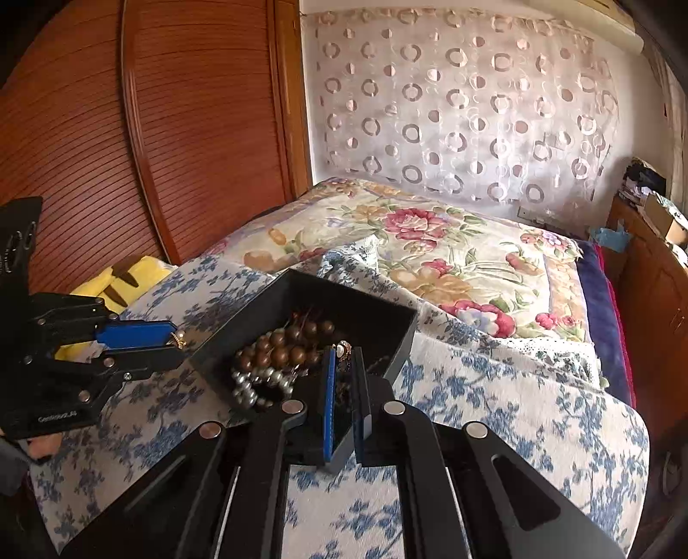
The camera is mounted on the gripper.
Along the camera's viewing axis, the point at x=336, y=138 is 194.0 cm out.
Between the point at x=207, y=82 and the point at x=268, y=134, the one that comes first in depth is the point at x=207, y=82.
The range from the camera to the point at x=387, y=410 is 7.8 cm.
